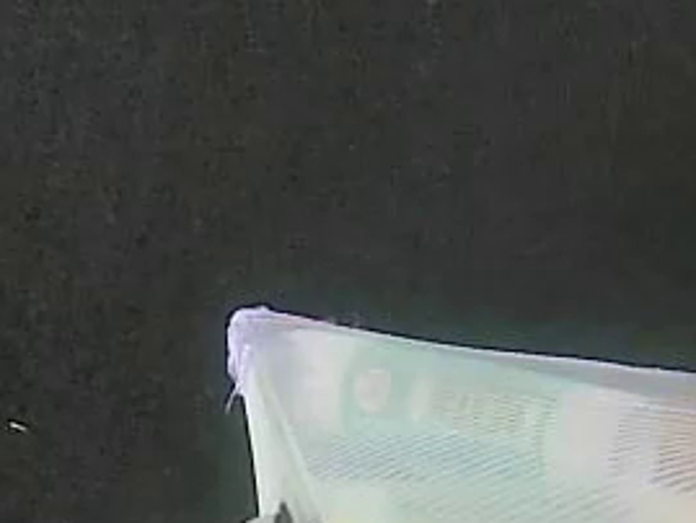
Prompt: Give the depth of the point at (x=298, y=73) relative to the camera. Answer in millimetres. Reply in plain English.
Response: Looking through the camera, the point at (x=298, y=73) is about 304 mm away.

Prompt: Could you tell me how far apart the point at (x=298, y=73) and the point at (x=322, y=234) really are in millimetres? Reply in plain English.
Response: The segment joining the point at (x=298, y=73) and the point at (x=322, y=234) has a length of 41 mm.

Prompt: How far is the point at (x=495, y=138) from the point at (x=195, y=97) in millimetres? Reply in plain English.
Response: The point at (x=495, y=138) and the point at (x=195, y=97) sit about 77 mm from each other.

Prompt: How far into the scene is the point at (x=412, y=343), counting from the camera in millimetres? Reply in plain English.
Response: The camera sees the point at (x=412, y=343) at a depth of 285 mm.

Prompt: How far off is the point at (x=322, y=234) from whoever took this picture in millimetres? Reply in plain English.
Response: From the look of it, the point at (x=322, y=234) is 298 mm from the camera.

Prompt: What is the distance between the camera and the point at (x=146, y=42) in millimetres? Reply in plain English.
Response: In camera coordinates, the point at (x=146, y=42) has a depth of 299 mm.

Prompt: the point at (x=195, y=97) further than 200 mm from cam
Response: yes

